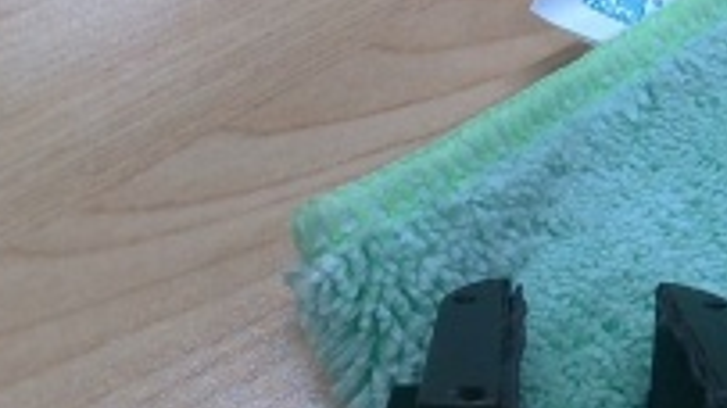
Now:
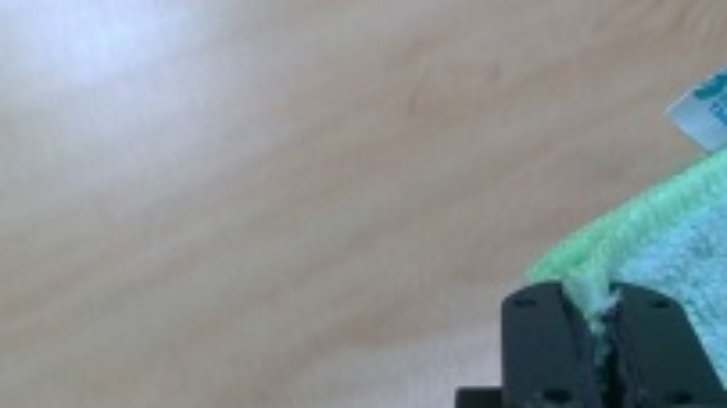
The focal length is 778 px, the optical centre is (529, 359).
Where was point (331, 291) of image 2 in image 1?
[190, 61]
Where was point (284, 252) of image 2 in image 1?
[125, 8]
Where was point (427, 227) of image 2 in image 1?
out of view
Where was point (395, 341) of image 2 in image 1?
[280, 129]
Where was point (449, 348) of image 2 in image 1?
[355, 139]
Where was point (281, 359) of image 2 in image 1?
[118, 152]
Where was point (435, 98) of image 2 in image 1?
out of view
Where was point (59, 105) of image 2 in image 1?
out of view
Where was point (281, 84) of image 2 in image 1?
out of view
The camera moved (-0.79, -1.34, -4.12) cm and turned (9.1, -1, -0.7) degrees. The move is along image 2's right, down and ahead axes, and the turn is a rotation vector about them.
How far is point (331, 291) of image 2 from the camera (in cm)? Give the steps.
In image 1: (190, 61)
Lens distortion: small
Without the rotation = (190, 61) rotated by (-9.1, 1, 0.7) degrees = (224, 193)
Disparity in x = 224 - 331 = -107 px
Pixels from centre = 224 - 529 = -305 px
Depth = (focal length × move right - pixels from centre × move ahead) / disparity = (778 × (-0.79) - (-305) × (-4.12)) / (-107) = (-614.62 - 1256.6) / (-107) = -1871.22 / (-107) = 17.5 cm
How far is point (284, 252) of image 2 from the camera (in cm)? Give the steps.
In image 1: (125, 8)
Lens distortion: small
Without the rotation = (125, 8) rotated by (-9.1, 1, 0.7) degrees = (167, 146)
Disparity in x = 167 - 284 = -117 px
Pixels from centre = 167 - 529 = -362 px
Depth = (focal length × move right - pixels from centre × move ahead) / disparity = (778 × (-0.79) - (-362) × (-4.12)) / (-117) = (-614.62 - 1491.44) / (-117) = -2106.06 / (-117) = 18.0 cm
